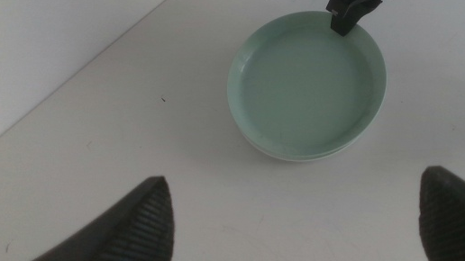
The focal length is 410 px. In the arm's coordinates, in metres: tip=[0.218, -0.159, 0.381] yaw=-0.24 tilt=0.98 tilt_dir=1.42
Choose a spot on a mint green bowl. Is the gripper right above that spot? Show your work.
Mint green bowl: pixel (306, 80)
Spot straight below the gripper: below the image
Gap right in the image: about -0.022 m
Gap up in the image: about 0.284 m
Image right, in the arm's axes = (cos(yaw), sin(yaw)) = (cos(-0.24), sin(-0.24)) = (0.971, -0.238)
Image up, in the arm's axes = (-sin(yaw), cos(yaw)) = (0.238, 0.971)
Move = gap right * image right + gap up * image up = -0.022 * (0.971, -0.238) + 0.284 * (0.238, 0.971) = (0.046, 0.281) m
Goal = tip + move = (0.218, -0.159) + (0.046, 0.281) = (0.264, 0.122) m
Length of the move = sqrt(0.046^2 + 0.281^2) = 0.285 m
Lined up (within 0.02 m)? 0.285 >= 0.02, so no
